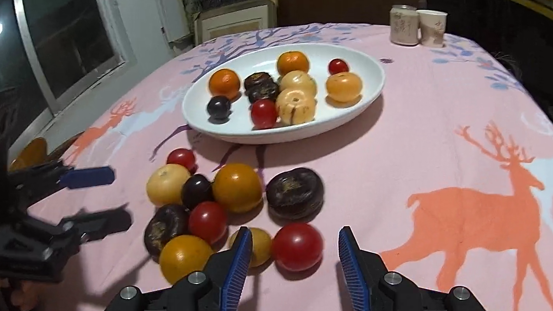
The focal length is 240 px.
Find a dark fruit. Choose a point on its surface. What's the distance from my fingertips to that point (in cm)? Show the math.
Where the fingertips would meet: pixel (298, 238), depth ≈ 12.9 cm
Dark fruit: pixel (295, 192), depth ≈ 16.5 cm
Ahead = object depth − fingertip depth = 16.5 − 12.9 = 3.6 cm
Right of the fingertips ≈ -0.2 cm
Down from the fingertips ≈ -2.3 cm
Total distance = √(ahead² + right² + down²) = √(3.6² + (-0.2)² + (-2.3)²) = 4.3 cm
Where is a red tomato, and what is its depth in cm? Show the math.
Location: (298, 243)
Edge pixels: (297, 222), (297, 271)
Size in the image = 271 − 222 = 49 px
Physical size ≈ 2.9 cm
Depth = focal length × physical size ÷ size in the image = 240 × 2.9 ÷ 49 = 14.2 cm
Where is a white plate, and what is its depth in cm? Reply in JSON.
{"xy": [198, 97], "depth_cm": 30.0}
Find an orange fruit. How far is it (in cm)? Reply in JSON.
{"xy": [183, 255], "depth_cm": 12.7}
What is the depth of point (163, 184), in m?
0.18
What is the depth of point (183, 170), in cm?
19.2
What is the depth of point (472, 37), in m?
0.85
